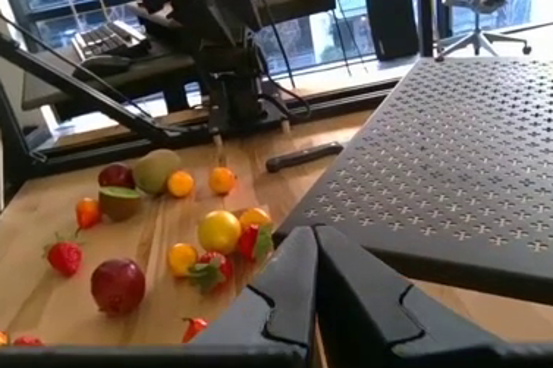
the red strawberry @ (211, 271) camera range	42.1 cm
fingertips → the fruit @ (116, 280)	34.3 cm
the red strawberry @ (211, 271) up/down from approach axis (gripper frame)	Down by 18.2 cm
